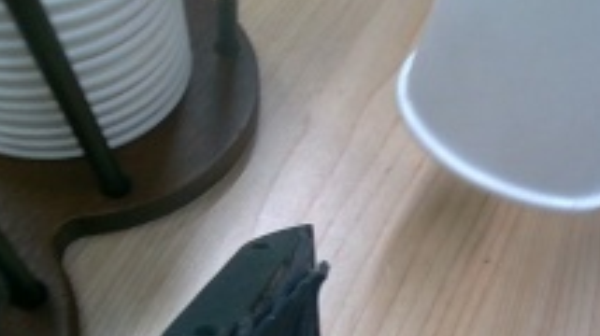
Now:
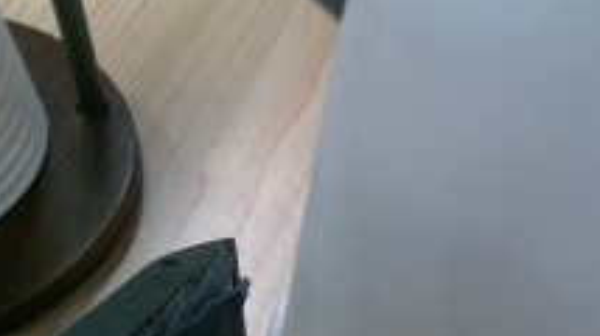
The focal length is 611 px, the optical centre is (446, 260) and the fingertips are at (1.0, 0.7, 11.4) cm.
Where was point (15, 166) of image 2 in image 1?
[170, 86]
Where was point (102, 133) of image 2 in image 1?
[232, 70]
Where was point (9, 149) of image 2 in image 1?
[169, 72]
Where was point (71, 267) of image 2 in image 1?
[202, 174]
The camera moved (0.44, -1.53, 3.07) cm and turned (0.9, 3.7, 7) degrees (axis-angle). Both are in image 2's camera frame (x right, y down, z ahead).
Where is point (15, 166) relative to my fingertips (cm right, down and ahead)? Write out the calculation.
In image 1: (170, 86)
Lens distortion: small
Corrected for the turn = (170, 86) rotated by (-0.9, -3.7, -7) degrees = (103, 129)
Disparity in x = 103 - 15 = 88 px
Pixels from centre = 103 - 446 = -343 px
Depth = (focal length * move right - pixels from centre * move ahead) / disparity = (611 * 0.44 - (-343) * 3.07) / 88 = (268.84 - (-1053.01)) / 88 = 1321.85 / 88 = 15.0 cm
Right of the camera = (x - centre x) * depth / focal length = (15 - 446) * 15.0 / 611 = -10.6 cm
Down from the camera = (y - centre y) * depth / focal length = (166 - 260) * 15.0 / 611 = -2.3 cm
From the fingertips = (right, down, depth) - fingertips = (-10.6, -2.3, 15.0) - (1.0, 0.7, 11.4) = (-11.6, -3.0, 3.6) cm
Is that point where the fingertips would close? no
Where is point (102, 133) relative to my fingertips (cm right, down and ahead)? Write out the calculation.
In image 1: (232, 70)
Lens distortion: small
Corrected for the turn = (232, 70) rotated by (-0.9, -3.7, -7) degrees = (166, 106)
Disparity in x = 166 - 102 = 64 px
Pixels from centre = 166 - 446 = -280 px
Depth = (focal length * move right - pixels from centre * move ahead) / disparity = (611 * 0.44 - (-280) * 3.07) / 64 = (268.84 - (-859.6)) / 64 = 1128.44 / 64 = 17.6 cm
Right of the camera = (x - centre x) * depth / focal length = (102 - 446) * 17.6 / 611 = -9.9 cm
Down from the camera = (y - centre y) * depth / focal length = (133 - 260) * 17.6 / 611 = -3.7 cm
From the fingertips = (right, down, depth) - fingertips = (-9.9, -3.7, 17.6) - (1.0, 0.7, 11.4) = (-10.9, -4.4, 6.2) cm
Is that point where the fingertips would close? no
